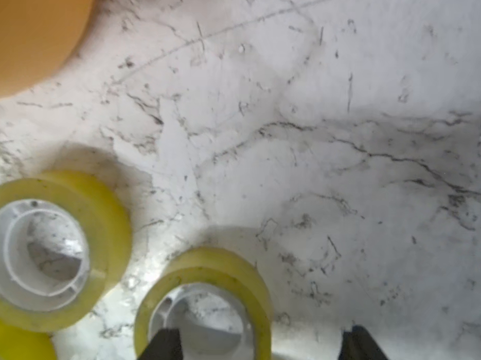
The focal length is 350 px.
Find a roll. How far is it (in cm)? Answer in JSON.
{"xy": [48, 239], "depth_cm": 13.1}
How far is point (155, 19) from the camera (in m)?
0.122
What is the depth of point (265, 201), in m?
0.126
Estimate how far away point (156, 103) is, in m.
0.124
